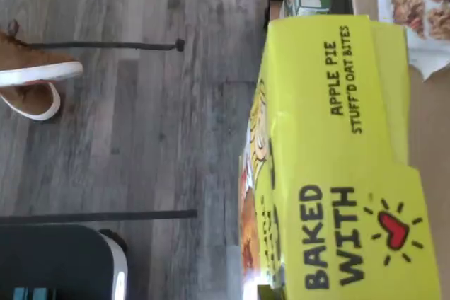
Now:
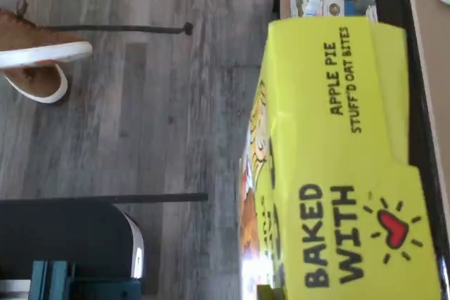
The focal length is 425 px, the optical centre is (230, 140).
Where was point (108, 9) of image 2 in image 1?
[101, 26]
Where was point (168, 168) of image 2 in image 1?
[158, 184]
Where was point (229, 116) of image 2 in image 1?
[219, 132]
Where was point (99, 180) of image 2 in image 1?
[90, 197]
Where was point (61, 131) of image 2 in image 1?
[54, 148]
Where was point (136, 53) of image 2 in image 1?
[129, 70]
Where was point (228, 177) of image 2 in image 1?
[218, 194]
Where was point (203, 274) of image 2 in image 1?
[191, 291]
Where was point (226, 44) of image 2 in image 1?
[217, 60]
